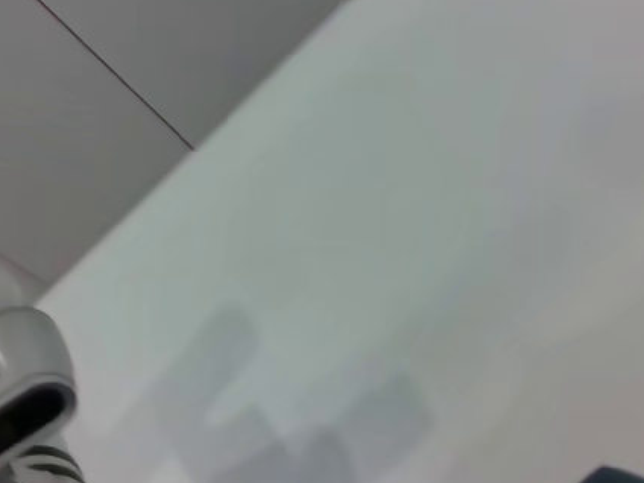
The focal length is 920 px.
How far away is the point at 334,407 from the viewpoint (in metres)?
0.532

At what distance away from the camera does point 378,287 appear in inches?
22.33

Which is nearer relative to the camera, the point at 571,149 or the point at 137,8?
the point at 571,149

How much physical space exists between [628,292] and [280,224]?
0.849 ft

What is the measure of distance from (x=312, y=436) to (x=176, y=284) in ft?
0.641

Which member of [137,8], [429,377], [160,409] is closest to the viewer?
[429,377]

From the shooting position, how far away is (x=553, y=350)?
0.478m

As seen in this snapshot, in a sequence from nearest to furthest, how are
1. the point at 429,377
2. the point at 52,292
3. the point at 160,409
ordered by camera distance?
the point at 429,377 < the point at 160,409 < the point at 52,292

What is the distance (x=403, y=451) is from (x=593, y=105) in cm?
23.4

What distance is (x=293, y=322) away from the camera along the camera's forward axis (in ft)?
1.931

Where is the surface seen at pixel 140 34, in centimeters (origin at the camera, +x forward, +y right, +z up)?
(132.9, -26.3, 30.0)

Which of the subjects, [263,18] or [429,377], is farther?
[263,18]

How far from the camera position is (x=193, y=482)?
1.828 feet

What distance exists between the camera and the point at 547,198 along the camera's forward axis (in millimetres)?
536

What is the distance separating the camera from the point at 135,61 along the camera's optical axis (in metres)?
1.350

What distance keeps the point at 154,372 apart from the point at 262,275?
10.1 cm

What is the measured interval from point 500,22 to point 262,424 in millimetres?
319

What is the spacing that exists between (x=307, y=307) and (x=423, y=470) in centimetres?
14.9

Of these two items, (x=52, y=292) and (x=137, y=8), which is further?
(x=137, y=8)

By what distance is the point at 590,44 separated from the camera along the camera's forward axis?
1.907 ft

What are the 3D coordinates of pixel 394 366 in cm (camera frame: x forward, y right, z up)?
(52.6, 4.1, -7.2)

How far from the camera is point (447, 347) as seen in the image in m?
0.515

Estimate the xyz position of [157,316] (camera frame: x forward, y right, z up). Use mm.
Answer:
(666, -120, -55)
